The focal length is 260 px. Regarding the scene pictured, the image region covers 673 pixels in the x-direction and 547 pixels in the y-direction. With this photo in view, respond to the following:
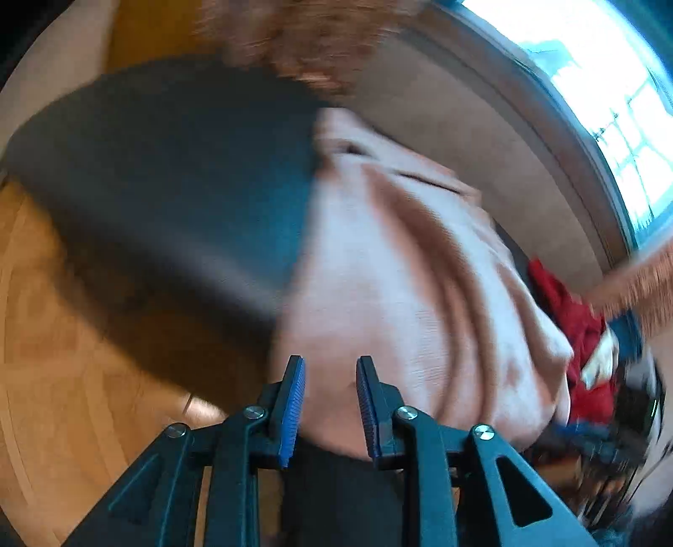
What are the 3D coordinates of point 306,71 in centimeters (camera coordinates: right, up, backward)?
(-6.8, 55.5, -49.4)

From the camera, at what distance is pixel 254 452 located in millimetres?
62

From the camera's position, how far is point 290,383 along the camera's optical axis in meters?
0.09

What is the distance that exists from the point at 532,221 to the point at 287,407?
1065mm

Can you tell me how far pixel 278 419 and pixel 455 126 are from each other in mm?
871

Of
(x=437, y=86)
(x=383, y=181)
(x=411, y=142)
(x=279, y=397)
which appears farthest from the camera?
(x=411, y=142)

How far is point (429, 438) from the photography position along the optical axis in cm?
6.1

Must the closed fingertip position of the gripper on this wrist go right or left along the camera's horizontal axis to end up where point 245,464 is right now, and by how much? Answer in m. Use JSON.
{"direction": "left", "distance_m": 0.023}

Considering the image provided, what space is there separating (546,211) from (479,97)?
48.9 cm

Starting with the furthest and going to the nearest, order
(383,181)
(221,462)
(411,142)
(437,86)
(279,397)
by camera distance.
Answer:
1. (411,142)
2. (437,86)
3. (383,181)
4. (279,397)
5. (221,462)

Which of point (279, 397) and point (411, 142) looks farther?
point (411, 142)

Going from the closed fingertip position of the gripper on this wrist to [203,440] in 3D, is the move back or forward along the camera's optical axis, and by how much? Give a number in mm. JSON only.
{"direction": "back", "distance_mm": 68}

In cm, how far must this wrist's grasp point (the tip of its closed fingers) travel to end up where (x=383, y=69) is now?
81.7

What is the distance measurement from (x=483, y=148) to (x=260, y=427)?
0.91m

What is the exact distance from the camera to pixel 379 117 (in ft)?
2.25

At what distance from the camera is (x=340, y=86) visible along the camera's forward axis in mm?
528

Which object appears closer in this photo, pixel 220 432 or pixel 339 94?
pixel 220 432

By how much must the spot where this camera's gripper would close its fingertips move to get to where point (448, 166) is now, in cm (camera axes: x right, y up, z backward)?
(38.5, 44.1, -61.0)

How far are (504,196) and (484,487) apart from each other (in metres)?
0.97

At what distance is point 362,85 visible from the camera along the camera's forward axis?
61.5cm

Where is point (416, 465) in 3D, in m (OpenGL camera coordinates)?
(0.021, -0.045, -0.052)

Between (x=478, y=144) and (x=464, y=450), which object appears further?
(x=478, y=144)

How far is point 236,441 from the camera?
0.202 ft

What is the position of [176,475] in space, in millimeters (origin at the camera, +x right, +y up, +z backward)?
(-41, -49, -45)

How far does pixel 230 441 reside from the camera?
0.06 m

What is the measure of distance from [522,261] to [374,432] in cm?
78.6

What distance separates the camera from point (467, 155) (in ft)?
2.25
